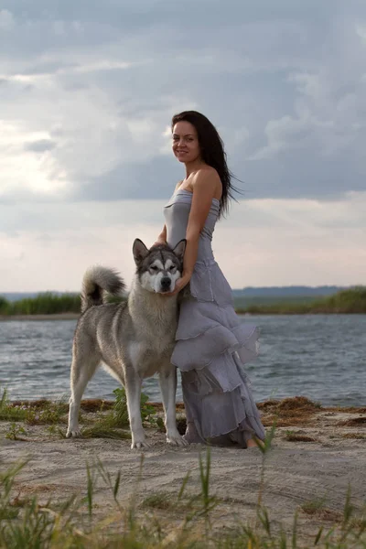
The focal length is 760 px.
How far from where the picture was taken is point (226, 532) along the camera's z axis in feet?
12.5

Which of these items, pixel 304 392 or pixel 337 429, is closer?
pixel 337 429

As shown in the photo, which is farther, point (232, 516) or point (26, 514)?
point (232, 516)

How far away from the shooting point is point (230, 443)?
6711mm

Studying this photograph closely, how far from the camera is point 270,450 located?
622 cm

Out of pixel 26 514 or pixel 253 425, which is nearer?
pixel 26 514

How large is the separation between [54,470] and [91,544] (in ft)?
7.63

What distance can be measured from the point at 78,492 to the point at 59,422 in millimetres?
4203

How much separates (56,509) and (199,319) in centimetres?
257

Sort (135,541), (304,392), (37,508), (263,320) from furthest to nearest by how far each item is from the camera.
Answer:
(263,320)
(304,392)
(37,508)
(135,541)

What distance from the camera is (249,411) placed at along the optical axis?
652 cm

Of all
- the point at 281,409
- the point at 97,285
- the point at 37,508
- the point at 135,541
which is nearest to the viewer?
the point at 135,541

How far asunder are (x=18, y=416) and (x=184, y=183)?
3.33 metres

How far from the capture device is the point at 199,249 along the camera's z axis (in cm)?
654

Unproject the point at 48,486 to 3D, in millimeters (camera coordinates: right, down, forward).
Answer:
(-844, 1334, 4770)

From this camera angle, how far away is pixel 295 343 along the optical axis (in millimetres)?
22906

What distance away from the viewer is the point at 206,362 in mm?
6379

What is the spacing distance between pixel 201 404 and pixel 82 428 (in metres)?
1.60

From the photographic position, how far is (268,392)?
11.8 m

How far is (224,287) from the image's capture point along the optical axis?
665cm

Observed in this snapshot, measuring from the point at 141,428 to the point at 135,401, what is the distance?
24 centimetres

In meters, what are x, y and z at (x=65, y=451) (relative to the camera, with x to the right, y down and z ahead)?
(-0.96, 1.44, 6.17)

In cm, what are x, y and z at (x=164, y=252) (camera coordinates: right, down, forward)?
(-15, -17, 615)
